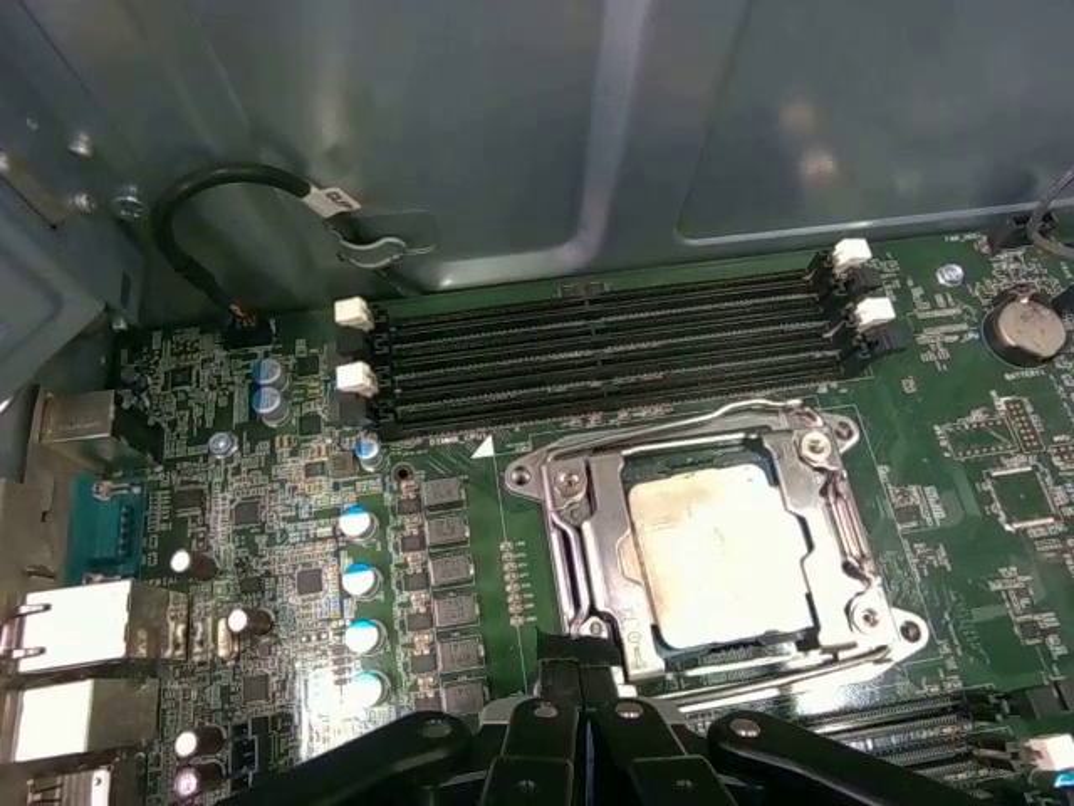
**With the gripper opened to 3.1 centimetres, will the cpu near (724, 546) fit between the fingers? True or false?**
false

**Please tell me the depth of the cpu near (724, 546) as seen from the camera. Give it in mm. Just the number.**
174

